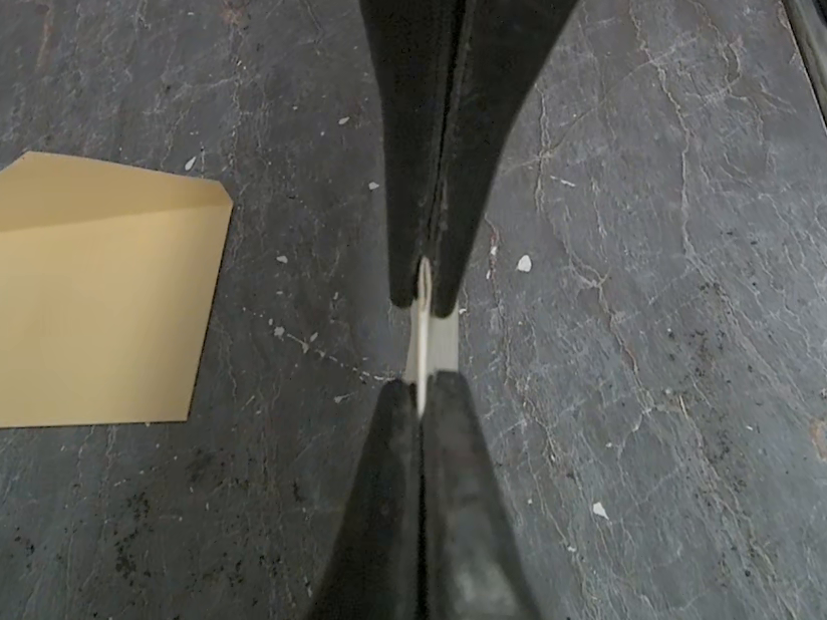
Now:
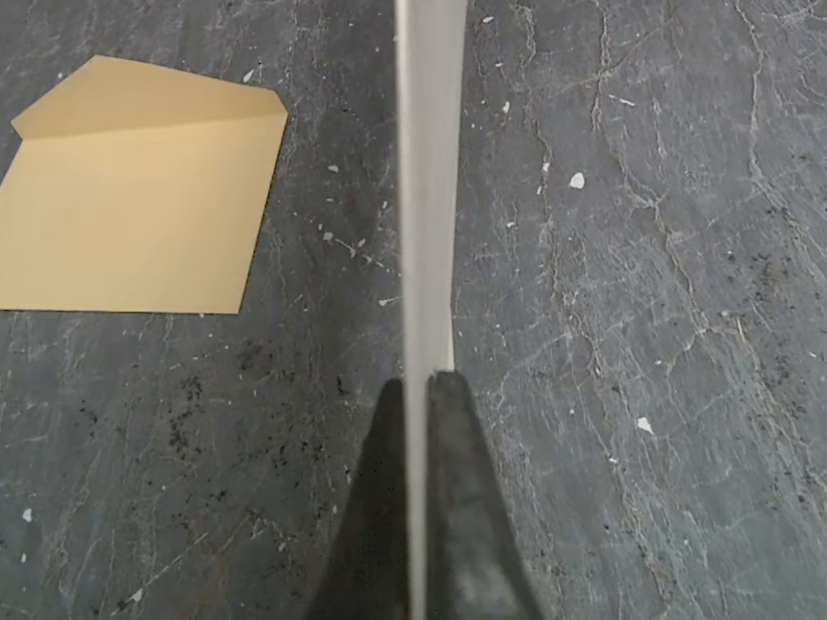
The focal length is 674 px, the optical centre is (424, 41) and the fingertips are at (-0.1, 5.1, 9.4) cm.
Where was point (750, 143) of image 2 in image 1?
[682, 221]
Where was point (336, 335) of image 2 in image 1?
[291, 437]
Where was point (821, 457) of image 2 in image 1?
[762, 530]
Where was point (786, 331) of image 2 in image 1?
[724, 406]
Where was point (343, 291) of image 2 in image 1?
[297, 389]
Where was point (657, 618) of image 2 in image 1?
out of view
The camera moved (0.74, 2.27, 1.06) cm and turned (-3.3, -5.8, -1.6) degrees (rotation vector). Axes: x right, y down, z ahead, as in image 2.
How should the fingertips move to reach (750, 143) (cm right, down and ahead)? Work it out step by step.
Match in image 1: (682, 221)
Lens distortion: small, but non-square pixels can throw off triangulation
Depth by eye ~ 29.9 cm
Right of the camera ~ 14.5 cm
Down from the camera ~ 4.3 cm
Offset = (right, down, depth) - fingertips = (14.5, 4.3, 29.9) - (-0.1, 5.1, 9.4) = (14.6, -0.8, 20.5) cm
Is that point where the fingertips would close? no
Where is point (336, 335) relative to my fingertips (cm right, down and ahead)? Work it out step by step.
Match in image 1: (291, 437)
Lens distortion: small, but non-square pixels can throw off triangulation
Depth by eye ~ 31.6 cm
Right of the camera ~ -4.1 cm
Down from the camera ~ 12.9 cm
Offset = (right, down, depth) - fingertips = (-4.1, 12.9, 31.6) - (-0.1, 5.1, 9.4) = (-4.0, 7.8, 22.2) cm
Is that point where the fingertips would close? no
